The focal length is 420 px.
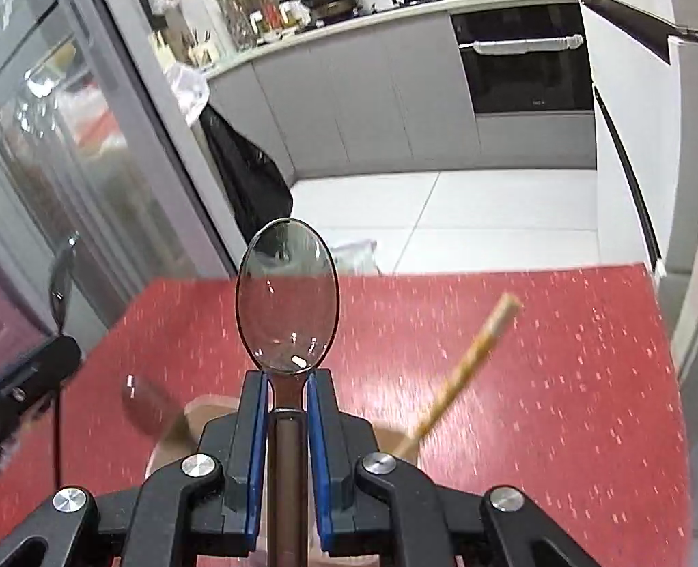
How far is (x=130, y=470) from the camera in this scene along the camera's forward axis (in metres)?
0.370

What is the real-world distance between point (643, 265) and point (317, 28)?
175.0cm

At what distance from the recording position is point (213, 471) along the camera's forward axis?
0.241 ft

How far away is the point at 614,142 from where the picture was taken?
0.750 meters

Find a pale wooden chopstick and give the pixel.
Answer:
(459, 380)

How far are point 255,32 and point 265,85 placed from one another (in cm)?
40.7

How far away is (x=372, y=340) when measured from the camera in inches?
17.49

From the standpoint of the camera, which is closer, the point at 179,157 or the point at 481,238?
the point at 179,157

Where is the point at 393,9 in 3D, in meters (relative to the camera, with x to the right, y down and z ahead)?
(0.240, -1.202, 1.570)

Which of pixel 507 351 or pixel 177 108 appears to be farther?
pixel 177 108

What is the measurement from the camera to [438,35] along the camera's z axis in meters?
1.476

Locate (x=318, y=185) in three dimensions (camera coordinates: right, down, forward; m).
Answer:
(-0.155, -0.521, 2.188)

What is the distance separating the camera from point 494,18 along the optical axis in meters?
1.335

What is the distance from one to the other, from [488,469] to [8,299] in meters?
1.565

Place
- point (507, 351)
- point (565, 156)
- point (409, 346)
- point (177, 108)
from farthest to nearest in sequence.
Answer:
point (565, 156) → point (177, 108) → point (409, 346) → point (507, 351)

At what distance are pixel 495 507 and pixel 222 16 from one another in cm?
252.2

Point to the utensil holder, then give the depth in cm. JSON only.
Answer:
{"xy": [176, 438], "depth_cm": 23.5}

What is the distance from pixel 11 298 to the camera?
1.149m

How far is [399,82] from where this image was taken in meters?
1.692
